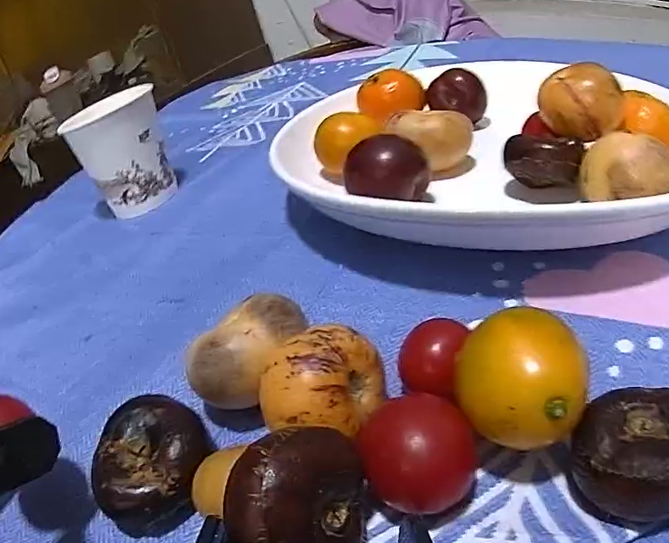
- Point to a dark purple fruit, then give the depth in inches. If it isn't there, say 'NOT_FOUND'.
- (297, 512), 4.1 in
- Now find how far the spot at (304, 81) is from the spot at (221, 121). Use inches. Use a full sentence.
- The estimated distance from the spot at (304, 81) to the spot at (221, 121) is 4.3 in.
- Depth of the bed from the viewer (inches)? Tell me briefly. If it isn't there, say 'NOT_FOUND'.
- NOT_FOUND
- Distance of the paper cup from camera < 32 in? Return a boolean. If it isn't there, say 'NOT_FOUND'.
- True
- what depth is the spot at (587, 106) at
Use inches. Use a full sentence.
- The camera sees the spot at (587, 106) at a depth of 8.2 in.
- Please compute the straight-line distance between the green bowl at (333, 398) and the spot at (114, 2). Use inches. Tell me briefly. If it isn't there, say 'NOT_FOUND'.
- NOT_FOUND
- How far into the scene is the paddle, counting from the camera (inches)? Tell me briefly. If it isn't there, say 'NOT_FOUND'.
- NOT_FOUND
